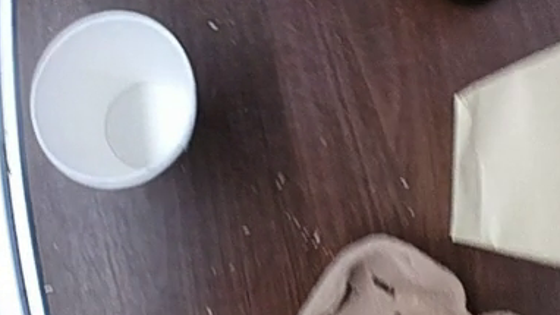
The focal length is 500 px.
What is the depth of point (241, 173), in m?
0.348
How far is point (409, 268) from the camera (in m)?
0.303
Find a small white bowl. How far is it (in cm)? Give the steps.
Pixel: (85, 87)
Endpoints: (113, 10), (113, 188)
Apparent size = 188 − 10 = 178 px
True size ≈ 9.1 cm
Distance = focal length × true size / apparent size = 500 × 9.1 / 178 = 25.6 cm
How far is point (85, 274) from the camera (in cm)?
33.2
